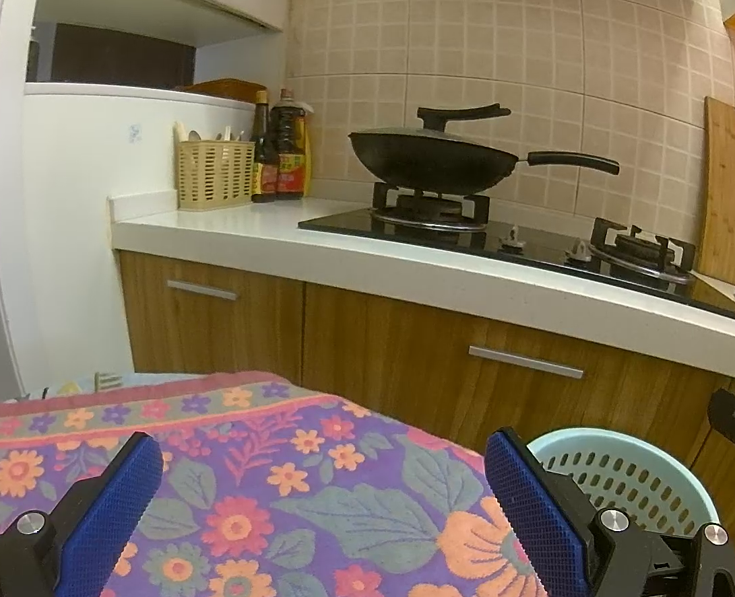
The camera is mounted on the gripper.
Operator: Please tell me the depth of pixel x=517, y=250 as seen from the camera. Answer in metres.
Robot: 0.551 metres
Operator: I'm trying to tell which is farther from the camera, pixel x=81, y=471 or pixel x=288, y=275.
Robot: pixel x=288, y=275
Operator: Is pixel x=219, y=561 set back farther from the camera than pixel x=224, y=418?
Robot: nope
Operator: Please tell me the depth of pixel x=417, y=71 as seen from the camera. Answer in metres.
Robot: 0.934 metres
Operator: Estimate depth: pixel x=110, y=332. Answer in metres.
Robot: 0.668 metres
